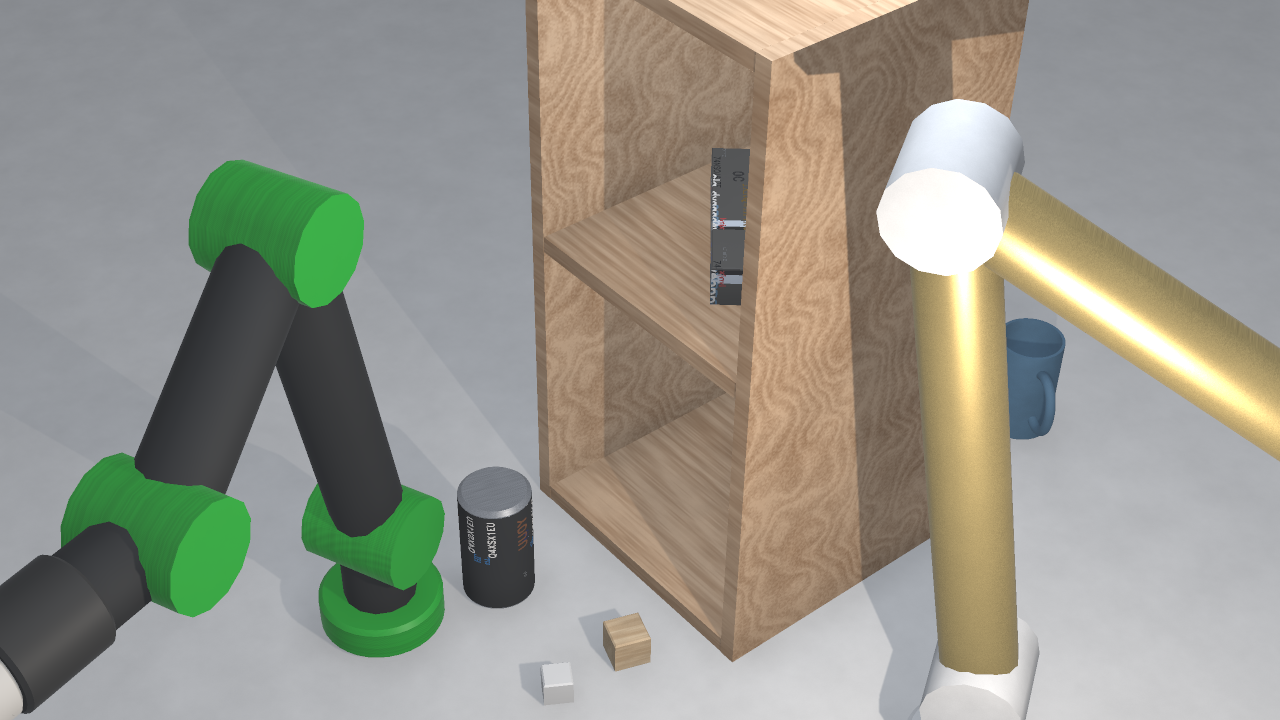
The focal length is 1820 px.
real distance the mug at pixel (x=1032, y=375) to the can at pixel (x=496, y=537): 0.57 meters
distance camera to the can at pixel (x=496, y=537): 1.60 meters
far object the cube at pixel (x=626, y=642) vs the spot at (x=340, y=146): the spot at (x=340, y=146)
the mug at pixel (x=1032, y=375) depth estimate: 1.80 meters
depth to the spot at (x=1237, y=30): 2.52 meters
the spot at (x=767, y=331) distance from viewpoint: 1.39 meters
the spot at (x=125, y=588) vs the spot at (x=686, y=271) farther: the spot at (x=686, y=271)
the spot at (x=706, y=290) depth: 1.52 meters
